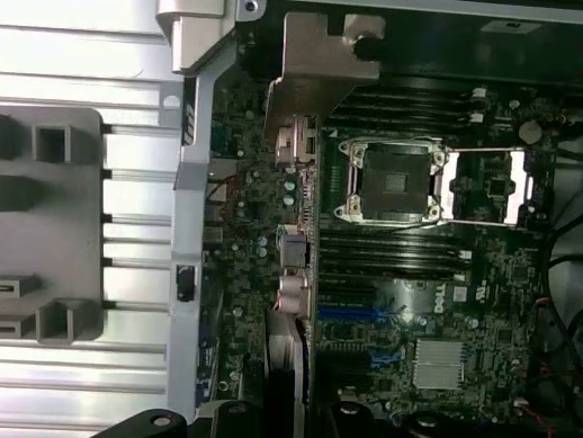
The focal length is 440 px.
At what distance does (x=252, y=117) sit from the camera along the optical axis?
37.7cm

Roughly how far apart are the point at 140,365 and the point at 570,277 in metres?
0.41

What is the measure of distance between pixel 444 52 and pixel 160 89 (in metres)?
0.23

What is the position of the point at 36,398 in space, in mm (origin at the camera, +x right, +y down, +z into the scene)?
(-238, 167, 389)

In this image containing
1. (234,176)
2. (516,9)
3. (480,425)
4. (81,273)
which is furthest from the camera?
(480,425)

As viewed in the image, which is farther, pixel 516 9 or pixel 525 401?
pixel 525 401

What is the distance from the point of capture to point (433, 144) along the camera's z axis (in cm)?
39.1

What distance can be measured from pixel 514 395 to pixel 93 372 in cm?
39.2

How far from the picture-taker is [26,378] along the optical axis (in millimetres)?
388

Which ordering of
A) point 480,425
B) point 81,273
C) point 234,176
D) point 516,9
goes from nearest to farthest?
point 516,9, point 234,176, point 81,273, point 480,425

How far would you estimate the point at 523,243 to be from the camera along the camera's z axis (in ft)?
1.33

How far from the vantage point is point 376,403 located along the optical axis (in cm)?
40.0

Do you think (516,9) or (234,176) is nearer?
(516,9)

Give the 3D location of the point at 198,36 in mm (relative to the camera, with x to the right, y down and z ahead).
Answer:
(-48, -94, 229)

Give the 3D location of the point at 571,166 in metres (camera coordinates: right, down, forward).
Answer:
(0.254, -0.048, 0.418)

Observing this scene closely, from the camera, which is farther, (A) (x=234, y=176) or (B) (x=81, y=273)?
(B) (x=81, y=273)

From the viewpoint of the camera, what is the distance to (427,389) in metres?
0.40

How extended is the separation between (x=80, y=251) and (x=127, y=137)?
110 millimetres

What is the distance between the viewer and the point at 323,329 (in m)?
0.39

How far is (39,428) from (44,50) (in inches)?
13.57

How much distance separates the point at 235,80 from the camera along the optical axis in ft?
1.24

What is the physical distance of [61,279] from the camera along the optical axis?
384 mm

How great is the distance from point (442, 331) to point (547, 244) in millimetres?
119
